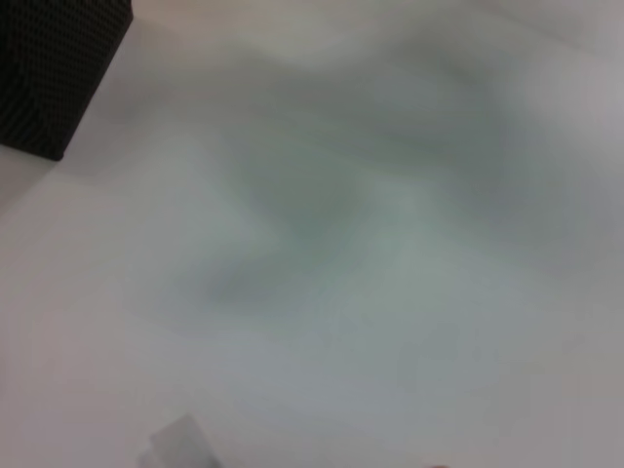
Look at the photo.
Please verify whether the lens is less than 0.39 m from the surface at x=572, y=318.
yes
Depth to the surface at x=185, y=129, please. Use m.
approximately 0.226 m
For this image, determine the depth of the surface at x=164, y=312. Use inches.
approximately 7.9 in
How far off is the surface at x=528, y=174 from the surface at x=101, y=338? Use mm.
approximately 175 mm
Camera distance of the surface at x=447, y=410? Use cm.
approximately 20.4 cm
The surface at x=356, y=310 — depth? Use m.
approximately 0.212 m
